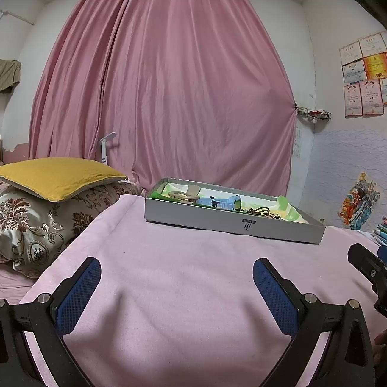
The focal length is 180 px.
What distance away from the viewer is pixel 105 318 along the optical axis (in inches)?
3.91

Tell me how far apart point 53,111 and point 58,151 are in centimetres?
40.5

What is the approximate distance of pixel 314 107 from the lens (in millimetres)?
1278

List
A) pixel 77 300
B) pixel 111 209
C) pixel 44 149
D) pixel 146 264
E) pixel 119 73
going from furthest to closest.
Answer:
pixel 44 149, pixel 119 73, pixel 111 209, pixel 146 264, pixel 77 300

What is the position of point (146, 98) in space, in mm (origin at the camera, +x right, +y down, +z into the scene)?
(-347, -751, 1261)

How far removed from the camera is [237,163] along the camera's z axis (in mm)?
1385

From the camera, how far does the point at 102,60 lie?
3.608ft

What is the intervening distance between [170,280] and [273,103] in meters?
1.509

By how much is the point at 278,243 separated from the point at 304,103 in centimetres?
159.0

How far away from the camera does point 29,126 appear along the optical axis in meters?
1.220

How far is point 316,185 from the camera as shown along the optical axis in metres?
1.279

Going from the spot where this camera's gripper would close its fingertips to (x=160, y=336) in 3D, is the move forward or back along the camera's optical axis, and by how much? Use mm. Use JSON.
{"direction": "back", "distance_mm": 30}

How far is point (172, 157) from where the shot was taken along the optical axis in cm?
139.1

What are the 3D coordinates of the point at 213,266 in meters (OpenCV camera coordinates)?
(0.024, 0.081, 0.195)

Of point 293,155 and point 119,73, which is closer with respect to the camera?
point 119,73

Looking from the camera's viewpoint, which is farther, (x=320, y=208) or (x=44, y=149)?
(x=44, y=149)

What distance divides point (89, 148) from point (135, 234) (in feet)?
4.620

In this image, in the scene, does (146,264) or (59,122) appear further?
(59,122)

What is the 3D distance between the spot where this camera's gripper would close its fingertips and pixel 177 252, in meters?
0.088

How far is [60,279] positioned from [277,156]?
151.8 cm

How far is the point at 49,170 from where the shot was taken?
0.446m

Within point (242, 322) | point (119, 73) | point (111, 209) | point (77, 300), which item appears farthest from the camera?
point (119, 73)

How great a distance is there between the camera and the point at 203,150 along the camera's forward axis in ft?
4.514

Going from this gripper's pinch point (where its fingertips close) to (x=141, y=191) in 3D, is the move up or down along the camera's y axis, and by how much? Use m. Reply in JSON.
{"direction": "up", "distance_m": 0.059}

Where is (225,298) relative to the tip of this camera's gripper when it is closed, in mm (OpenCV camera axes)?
(43, 51, 19)

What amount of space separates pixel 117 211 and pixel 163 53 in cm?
149.1

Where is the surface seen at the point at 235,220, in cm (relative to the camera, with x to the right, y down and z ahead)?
(6.5, 4.1, 27.3)
